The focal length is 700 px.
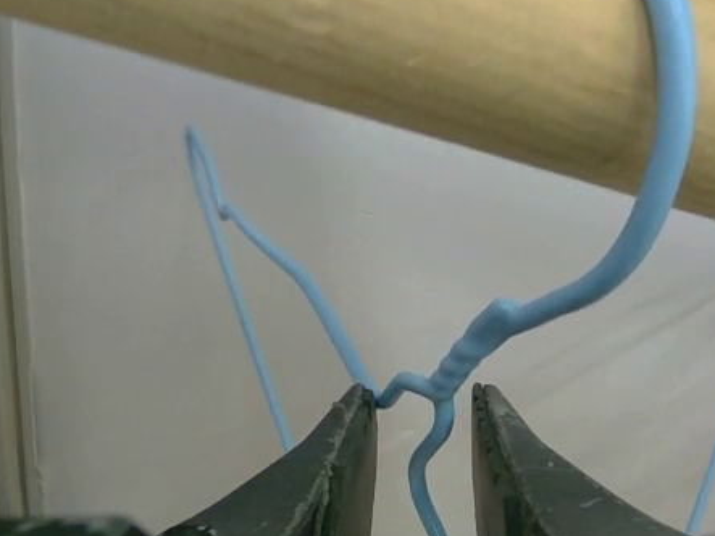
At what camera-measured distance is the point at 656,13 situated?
0.069 metres

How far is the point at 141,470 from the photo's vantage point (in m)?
0.507

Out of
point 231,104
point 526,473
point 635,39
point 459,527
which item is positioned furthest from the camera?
point 459,527

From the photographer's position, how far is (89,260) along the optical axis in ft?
1.374

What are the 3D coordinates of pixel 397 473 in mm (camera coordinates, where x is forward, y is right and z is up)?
(475, 28, -143)

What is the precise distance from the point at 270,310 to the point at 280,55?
35.0 cm

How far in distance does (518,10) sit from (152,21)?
3.8cm

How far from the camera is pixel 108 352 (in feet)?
1.489

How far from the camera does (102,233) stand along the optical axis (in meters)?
0.408

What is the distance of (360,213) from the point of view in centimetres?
37.8

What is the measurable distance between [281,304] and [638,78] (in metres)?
0.355

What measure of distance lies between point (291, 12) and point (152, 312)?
1.252 feet

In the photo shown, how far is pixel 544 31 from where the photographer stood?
0.232ft

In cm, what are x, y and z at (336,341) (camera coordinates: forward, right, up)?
(41.3, -1.2, -4.4)

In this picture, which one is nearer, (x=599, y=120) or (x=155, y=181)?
(x=599, y=120)

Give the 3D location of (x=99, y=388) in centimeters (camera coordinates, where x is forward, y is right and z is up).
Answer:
(47.1, -16.9, -8.0)

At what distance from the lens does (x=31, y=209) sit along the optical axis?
0.407 meters

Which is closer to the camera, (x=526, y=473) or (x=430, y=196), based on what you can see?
(x=526, y=473)

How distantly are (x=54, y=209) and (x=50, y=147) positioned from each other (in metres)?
0.037

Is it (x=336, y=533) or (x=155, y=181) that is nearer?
(x=336, y=533)

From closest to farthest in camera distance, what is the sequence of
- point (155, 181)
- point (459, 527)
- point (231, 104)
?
point (231, 104) → point (155, 181) → point (459, 527)

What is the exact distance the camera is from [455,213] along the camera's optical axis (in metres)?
0.370

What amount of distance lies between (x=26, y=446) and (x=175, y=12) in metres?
0.497
